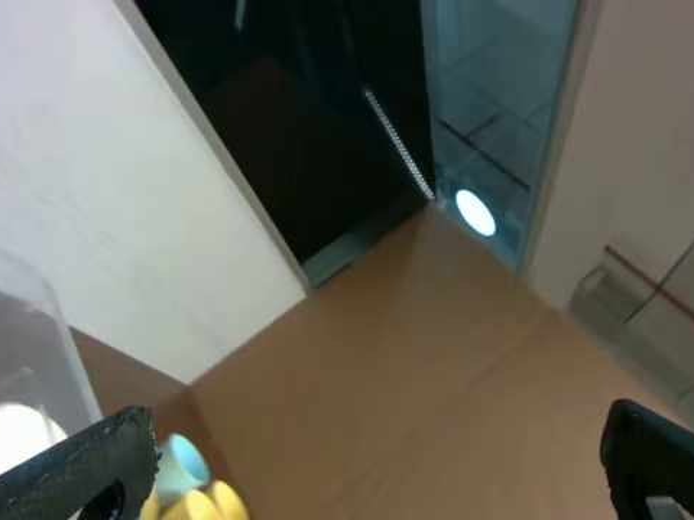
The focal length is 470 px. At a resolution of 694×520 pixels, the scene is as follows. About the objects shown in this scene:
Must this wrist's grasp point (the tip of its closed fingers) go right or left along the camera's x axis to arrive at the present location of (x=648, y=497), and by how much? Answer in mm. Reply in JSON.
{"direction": "right", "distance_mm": 49}

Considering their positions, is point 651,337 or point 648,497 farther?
point 651,337

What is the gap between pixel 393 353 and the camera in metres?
1.039

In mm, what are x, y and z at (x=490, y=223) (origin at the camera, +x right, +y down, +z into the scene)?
(857, -220, 2760)

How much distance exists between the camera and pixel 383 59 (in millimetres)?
855

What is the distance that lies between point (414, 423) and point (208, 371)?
48.8 cm

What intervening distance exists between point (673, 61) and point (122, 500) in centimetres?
165.2

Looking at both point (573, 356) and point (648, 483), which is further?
point (573, 356)

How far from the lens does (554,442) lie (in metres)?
0.890

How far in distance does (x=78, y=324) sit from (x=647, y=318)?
276.4 cm

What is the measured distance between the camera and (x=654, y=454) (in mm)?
75

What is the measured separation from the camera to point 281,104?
791 mm

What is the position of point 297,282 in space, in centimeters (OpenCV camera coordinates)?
(-11.4, 5.2, 109.8)

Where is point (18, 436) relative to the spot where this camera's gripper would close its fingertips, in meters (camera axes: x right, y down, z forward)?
(-0.272, 0.111, 0.297)

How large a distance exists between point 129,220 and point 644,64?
138.0 centimetres

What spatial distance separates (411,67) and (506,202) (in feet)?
6.411

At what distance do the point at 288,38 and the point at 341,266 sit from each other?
0.587m

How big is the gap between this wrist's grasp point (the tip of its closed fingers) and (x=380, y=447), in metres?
0.926

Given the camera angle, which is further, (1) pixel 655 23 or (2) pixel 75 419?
(1) pixel 655 23

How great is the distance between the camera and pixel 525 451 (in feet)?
2.932

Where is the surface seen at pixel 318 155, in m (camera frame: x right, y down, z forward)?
(-0.054, -0.203, 0.913)

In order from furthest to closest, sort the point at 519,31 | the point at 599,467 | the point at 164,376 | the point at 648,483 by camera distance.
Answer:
the point at 519,31 > the point at 164,376 > the point at 599,467 > the point at 648,483

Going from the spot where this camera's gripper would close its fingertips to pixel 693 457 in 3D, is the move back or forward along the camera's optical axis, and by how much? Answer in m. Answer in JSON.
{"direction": "back", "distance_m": 0.029}

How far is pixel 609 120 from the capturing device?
4.713ft

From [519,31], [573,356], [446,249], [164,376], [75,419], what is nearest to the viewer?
[75,419]

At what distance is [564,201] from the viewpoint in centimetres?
179.7

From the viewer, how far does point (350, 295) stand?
44.53 inches
